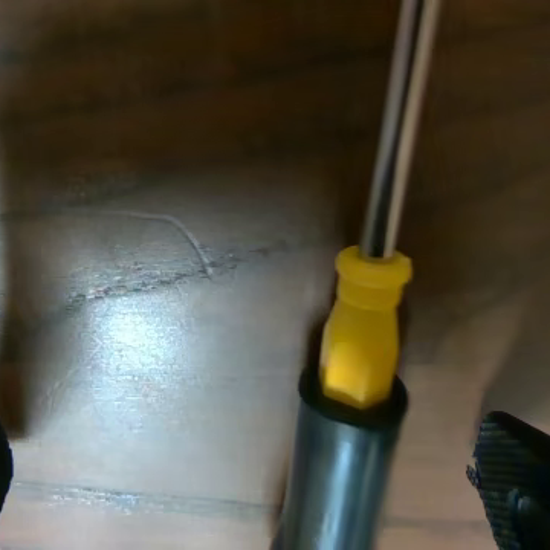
(1) To grab the yellow handle, do I steer left or right? Reply in plain English.
Solution: Confirmed: right.
(2) Align with the screwdriver: left or right? Reply in plain English.
Solution: Right, no doubt.
(3) The yellow handle is how far from the camera? Reply in plain English.
Solution: 0.072 meters.
(4) Give the distance from the end effector fingertips to the thin metal shaft at 381,219. Reply in plain English.
Solution: 0.053 meters away.
(5) In the gripper frame, how far must I translate up or down so I'm aligned with the screwdriver? Reply in plain English.
Solution: Jog 0.024 meters up.
